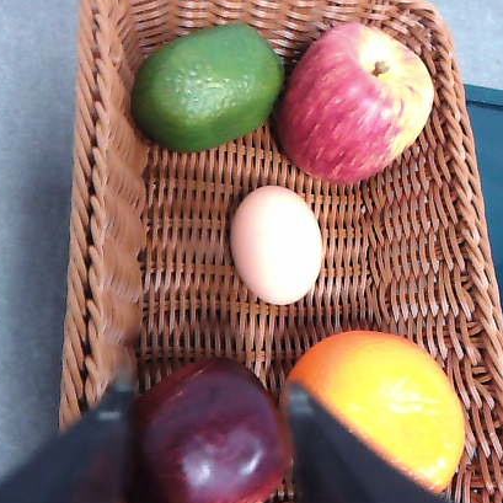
If you average the pixel positions of the apple and the egg at pixel (278, 245), is the result to the left or right of the apple? -> left
Reading the picture as a north-up map, is the apple further north than the dark red fruit at pixel (210, 443)? -> yes
Working leftmost-first in the camera view, which should be grasped before the other, the apple or the egg at pixel (278, 245)? -> the egg
Would it be a mistake to describe the dark red fruit at pixel (210, 443) as being to the left of the orange at pixel (379, 403) in this photo? -> no
Sweeping your eyes across the image from left to right, which do you reach first, the green fruit at pixel (207, 84) or the orange at pixel (379, 403)? -> the green fruit
